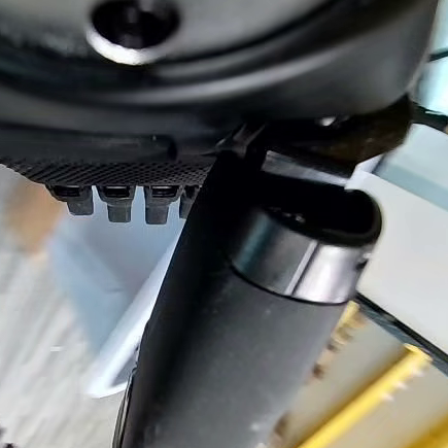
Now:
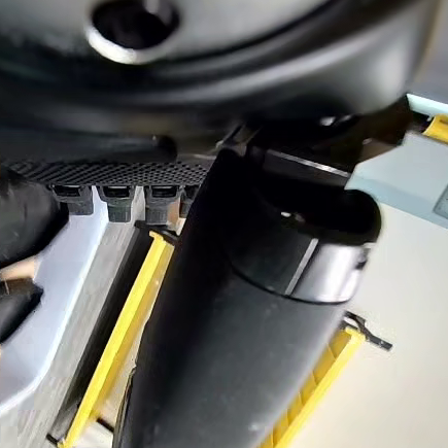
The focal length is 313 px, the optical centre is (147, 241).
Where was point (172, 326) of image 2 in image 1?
on the gripper
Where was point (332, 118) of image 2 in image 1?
on the gripper
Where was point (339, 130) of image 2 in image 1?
on the gripper
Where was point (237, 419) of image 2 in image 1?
on the gripper
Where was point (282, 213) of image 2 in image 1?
on the gripper
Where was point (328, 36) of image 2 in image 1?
on the gripper
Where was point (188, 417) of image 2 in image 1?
on the gripper
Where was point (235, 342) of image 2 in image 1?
on the gripper
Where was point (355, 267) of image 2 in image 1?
on the gripper
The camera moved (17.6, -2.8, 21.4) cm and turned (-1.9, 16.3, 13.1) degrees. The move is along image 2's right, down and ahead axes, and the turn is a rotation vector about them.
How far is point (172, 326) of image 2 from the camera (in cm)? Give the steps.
Same point in image 1: it moves with the camera, so can't triangulate
Depth by eye ≈ 6.3 cm
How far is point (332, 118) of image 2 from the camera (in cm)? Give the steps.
Same point in image 1: it moves with the camera, so can't triangulate
Depth by eye ≈ 5.2 cm
